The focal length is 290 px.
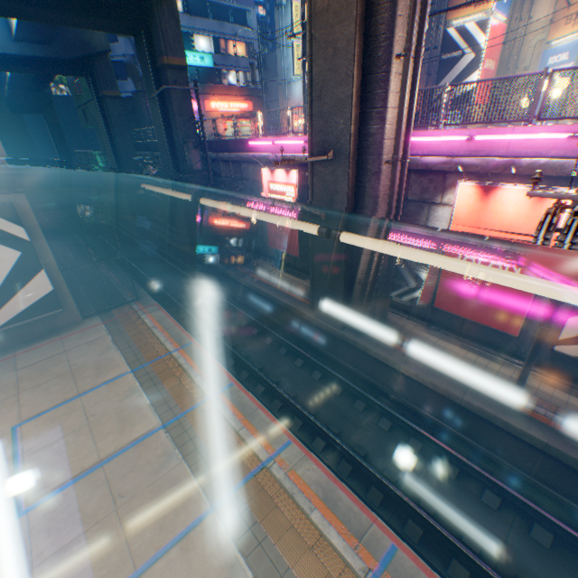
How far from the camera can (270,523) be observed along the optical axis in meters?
6.06

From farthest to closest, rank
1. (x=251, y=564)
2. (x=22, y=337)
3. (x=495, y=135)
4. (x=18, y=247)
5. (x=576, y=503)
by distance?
1. (x=22, y=337)
2. (x=18, y=247)
3. (x=495, y=135)
4. (x=576, y=503)
5. (x=251, y=564)

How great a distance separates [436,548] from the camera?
654 centimetres

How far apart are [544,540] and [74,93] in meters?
57.9

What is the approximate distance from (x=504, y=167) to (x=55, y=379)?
619 inches

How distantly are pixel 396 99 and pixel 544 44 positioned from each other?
15.1 metres

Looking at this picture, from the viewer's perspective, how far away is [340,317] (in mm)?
11539

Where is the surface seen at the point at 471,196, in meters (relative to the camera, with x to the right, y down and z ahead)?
(5.38, -2.72, 8.50)

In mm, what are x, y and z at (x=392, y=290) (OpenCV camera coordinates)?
(4481, 59, 12523)

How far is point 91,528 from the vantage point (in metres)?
6.11

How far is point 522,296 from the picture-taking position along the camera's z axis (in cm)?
843

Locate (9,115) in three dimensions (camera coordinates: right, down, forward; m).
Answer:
(-41.53, -25.83, 42.94)

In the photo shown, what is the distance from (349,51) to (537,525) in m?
12.5

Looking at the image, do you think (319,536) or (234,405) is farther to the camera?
(234,405)

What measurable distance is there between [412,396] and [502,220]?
6.14 meters

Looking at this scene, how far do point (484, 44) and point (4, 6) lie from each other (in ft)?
80.4

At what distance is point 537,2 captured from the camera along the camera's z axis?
17.7 metres

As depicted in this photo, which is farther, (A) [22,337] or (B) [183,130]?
(B) [183,130]

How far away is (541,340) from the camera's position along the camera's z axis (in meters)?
7.79

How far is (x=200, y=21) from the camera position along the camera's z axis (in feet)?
104

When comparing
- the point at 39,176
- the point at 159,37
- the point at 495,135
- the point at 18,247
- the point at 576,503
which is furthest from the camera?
the point at 159,37

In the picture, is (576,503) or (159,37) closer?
(576,503)

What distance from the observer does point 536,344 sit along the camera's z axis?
25.9 ft
